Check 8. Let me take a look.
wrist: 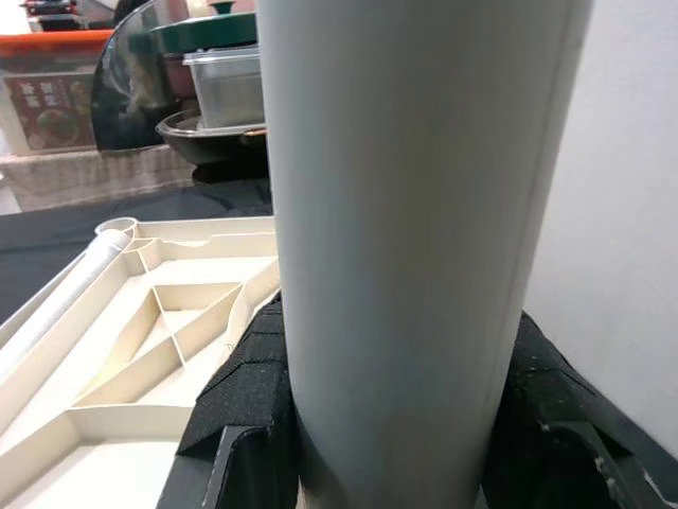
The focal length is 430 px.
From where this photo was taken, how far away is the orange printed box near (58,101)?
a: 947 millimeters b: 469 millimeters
a
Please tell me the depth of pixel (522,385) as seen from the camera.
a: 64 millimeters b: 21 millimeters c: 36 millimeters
a
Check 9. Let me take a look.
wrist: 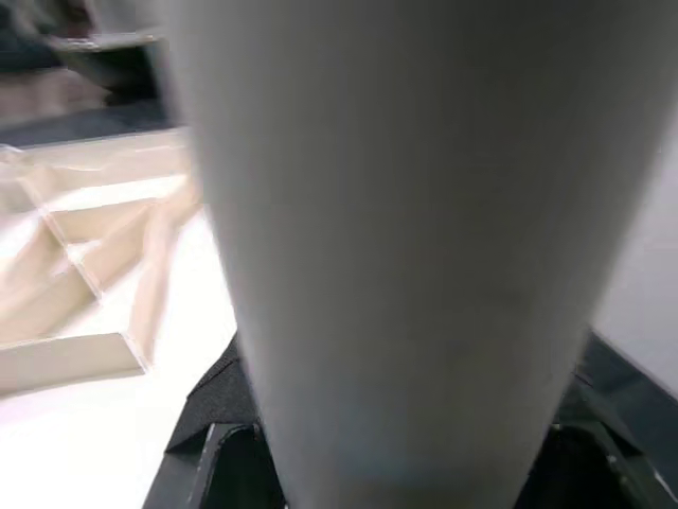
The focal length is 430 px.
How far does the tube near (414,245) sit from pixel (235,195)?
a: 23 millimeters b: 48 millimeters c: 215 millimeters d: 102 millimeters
a
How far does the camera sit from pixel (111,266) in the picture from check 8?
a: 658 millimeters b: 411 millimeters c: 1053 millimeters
b
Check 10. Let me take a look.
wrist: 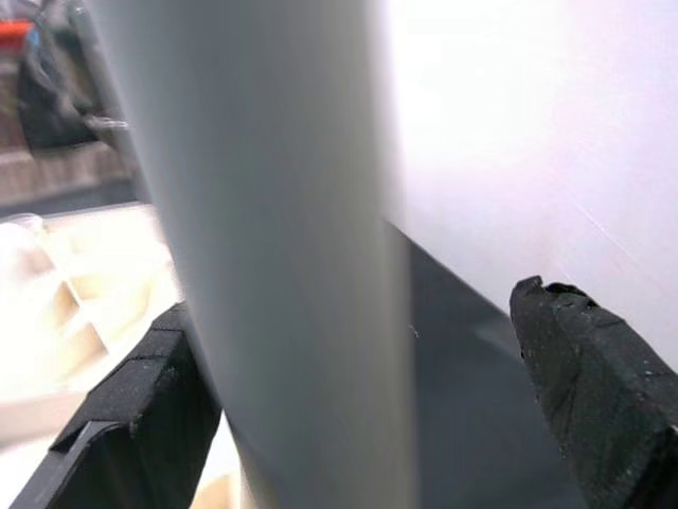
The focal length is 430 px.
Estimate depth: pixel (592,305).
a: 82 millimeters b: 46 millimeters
a
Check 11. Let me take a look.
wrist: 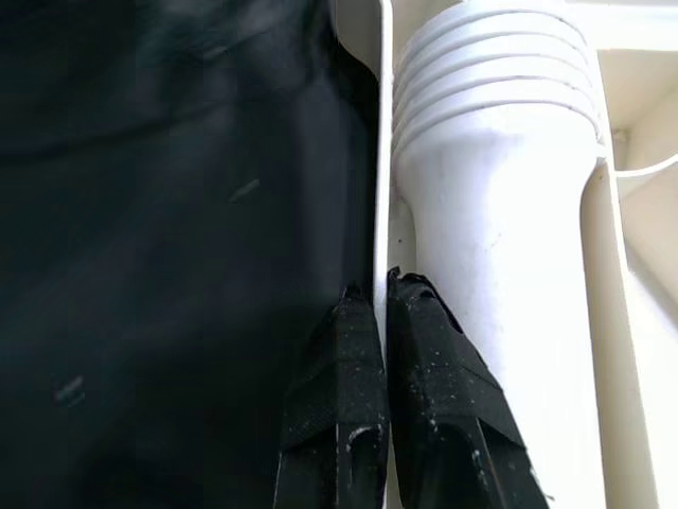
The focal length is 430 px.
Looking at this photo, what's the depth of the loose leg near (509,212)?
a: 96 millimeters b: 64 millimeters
a
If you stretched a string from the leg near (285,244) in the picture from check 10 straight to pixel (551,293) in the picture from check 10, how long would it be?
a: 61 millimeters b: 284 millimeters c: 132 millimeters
a
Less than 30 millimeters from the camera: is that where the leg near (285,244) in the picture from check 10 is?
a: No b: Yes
a
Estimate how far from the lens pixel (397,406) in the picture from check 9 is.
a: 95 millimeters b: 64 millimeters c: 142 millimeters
b
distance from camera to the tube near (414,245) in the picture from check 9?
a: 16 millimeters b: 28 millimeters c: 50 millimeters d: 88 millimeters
c
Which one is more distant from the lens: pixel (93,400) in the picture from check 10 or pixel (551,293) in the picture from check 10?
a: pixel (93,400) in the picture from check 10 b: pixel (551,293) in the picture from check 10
b
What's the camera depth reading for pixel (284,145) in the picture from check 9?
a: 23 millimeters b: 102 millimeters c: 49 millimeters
c
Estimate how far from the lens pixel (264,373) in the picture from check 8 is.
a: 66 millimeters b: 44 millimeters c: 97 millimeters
a
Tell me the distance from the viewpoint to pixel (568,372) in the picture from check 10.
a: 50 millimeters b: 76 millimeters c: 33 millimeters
b
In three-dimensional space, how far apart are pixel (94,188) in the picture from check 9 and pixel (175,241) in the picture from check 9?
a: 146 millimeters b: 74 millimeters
a
